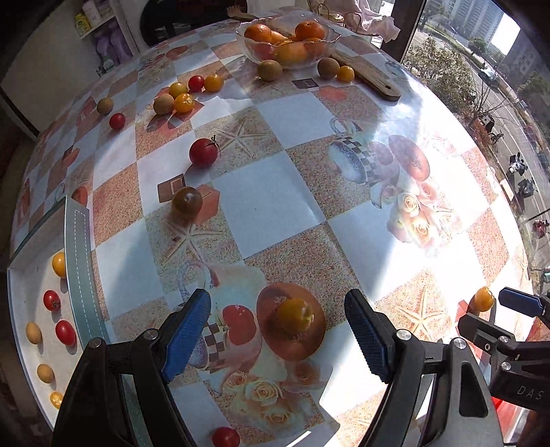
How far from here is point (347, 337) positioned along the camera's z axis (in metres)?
0.123

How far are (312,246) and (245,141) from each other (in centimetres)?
10.3

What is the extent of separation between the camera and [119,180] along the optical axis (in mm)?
160

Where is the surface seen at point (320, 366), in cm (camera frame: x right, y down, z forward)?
(2.8, 8.6, 11.8)

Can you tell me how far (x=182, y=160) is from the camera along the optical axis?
0.162 meters

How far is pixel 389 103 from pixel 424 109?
0.051 m

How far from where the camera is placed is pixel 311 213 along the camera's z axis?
0.482 ft

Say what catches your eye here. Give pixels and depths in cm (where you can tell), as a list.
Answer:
- checkered table (275,206): 14.8 cm
- window (488,69)

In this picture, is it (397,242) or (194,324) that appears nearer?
(194,324)

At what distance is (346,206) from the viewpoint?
0.147 meters

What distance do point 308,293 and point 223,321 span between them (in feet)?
0.191

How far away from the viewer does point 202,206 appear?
0.150 meters

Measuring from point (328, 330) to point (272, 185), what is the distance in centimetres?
10.9

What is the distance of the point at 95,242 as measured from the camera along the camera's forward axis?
14.3cm

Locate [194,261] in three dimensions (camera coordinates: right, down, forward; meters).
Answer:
(-0.057, 0.018, 0.138)

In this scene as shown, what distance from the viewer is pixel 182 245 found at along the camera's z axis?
0.142 meters

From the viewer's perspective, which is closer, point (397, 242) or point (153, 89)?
point (397, 242)

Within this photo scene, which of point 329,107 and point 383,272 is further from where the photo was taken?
point 329,107
